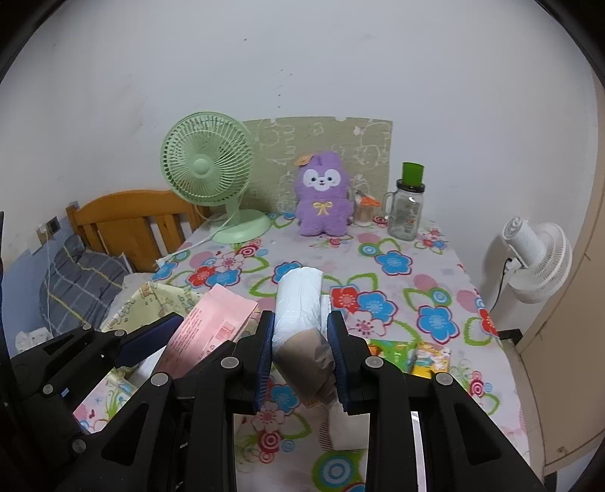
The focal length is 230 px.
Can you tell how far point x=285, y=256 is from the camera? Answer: 50.9 centimetres
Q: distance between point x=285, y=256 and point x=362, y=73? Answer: 51.2 centimetres
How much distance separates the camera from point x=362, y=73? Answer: 44.4 centimetres
